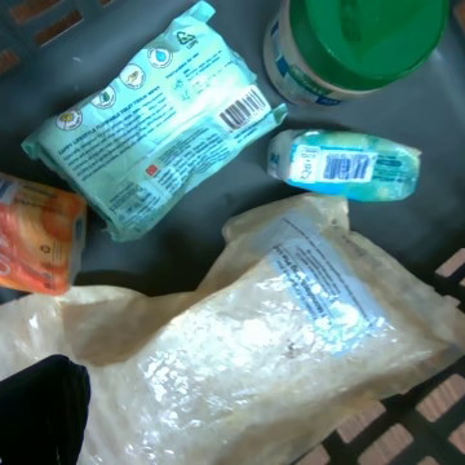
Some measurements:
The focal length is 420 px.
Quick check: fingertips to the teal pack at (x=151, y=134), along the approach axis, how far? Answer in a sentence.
Only counting the approach direction, the teal pack at (x=151, y=134) is forward of the fingertip plane by 6 inches.

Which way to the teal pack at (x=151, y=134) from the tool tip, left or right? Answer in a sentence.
With respect to the fingers, the teal pack at (x=151, y=134) is located on the left.

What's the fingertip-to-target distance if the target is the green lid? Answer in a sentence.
The gap between the jaw tips and the green lid is about 6 inches.

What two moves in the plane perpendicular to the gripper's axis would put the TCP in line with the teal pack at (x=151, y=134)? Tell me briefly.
Move 3 inches left and 1 inch up.

